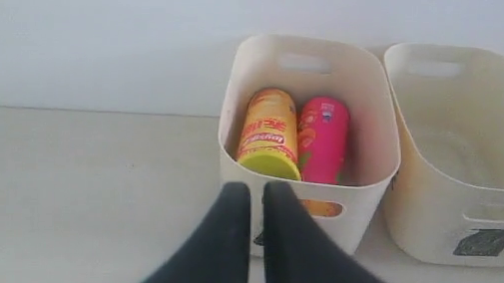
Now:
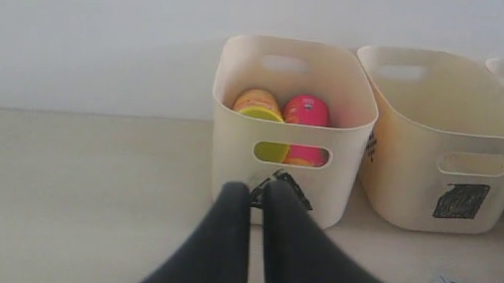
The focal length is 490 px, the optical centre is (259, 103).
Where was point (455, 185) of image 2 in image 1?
[480, 230]
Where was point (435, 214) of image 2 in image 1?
[456, 252]
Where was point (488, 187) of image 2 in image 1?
out of view
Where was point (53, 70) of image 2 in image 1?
[57, 70]
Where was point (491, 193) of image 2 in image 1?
out of view
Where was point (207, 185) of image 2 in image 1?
hidden
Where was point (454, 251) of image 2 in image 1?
out of view
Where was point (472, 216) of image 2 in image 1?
[496, 254]
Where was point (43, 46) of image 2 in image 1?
[44, 47]
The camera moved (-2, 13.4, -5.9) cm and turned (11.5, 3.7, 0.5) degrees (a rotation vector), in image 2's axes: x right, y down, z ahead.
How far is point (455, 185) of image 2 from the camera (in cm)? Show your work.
Same point in image 1: (480, 230)
Lens distortion: small
Corrected for the turn = (480, 230) rotated by (-11.5, -3.7, -0.5) degrees = (459, 335)
Shift in y = 335 - 185 = 150 px
Pixels from centre = 335 - 103 = 232 px
Depth = (focal length * move down - pixels from centre * move ahead) / shift = (490 * 13.4 - 232 * (-5.9)) / 150 = (6566 - (-1368.8)) / 150 = 7934.8 / 150 = 52.9 cm
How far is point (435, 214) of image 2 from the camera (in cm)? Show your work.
Same point in image 1: (456, 252)
Lens distortion: small
Corrected for the turn = (456, 252) rotated by (-11.5, -3.7, -0.5) degrees = (437, 361)
Shift in y = 361 - 214 = 147 px
Pixels from centre = 361 - 103 = 258 px
Depth = (focal length * move down - pixels from centre * move ahead) / shift = (490 * 13.4 - 258 * (-5.9)) / 147 = (6566 - (-1522.2)) / 147 = 8088.2 / 147 = 55.0 cm
